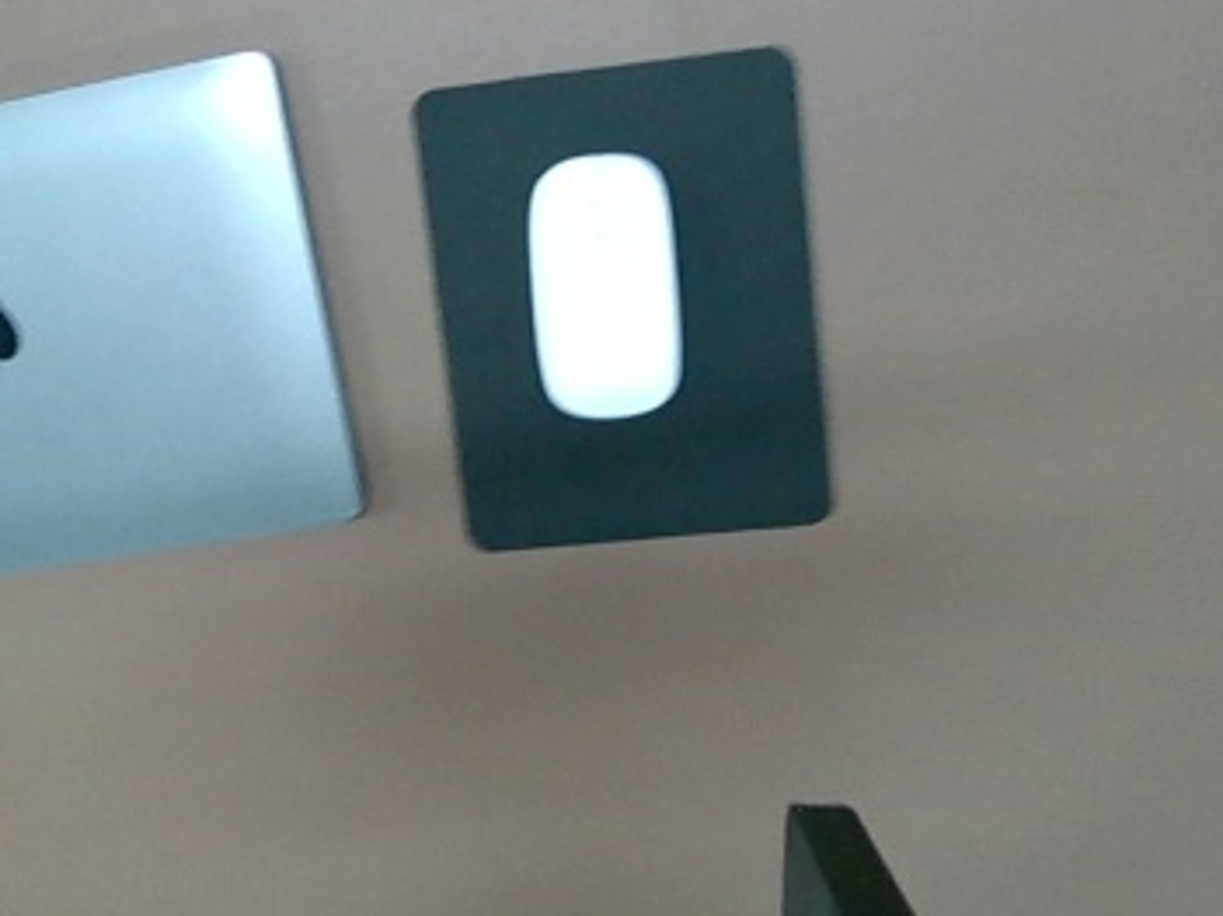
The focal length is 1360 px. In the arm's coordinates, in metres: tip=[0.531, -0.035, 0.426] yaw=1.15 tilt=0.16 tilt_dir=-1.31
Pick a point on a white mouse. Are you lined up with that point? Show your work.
White mouse: pixel (597, 214)
Going straight down, the gripper lands at: (571, 283)
Offset right in the image ≈ 0.012 m
Offset up in the image ≈ 0.029 m
Image right, in the arm's axes = (cos(yaw), sin(yaw)) = (cos(1.15), sin(1.15)) = (0.408, 0.913)
Image up, in the arm's axes = (-sin(yaw), cos(yaw)) = (-0.913, 0.408)
Move = offset right × image right + offset up × image up = 0.012 × (0.408, 0.913) + 0.029 × (-0.913, 0.408) = (-0.022, 0.023) m
New position = tip + move = (0.531, -0.035) + (-0.022, 0.023) = (0.509, -0.012) m
Length of the move = √((-0.022)² + 0.023²) = 0.032 m
Lined up (within 0.02 m)? 0.032 ≥ 0.02, so no
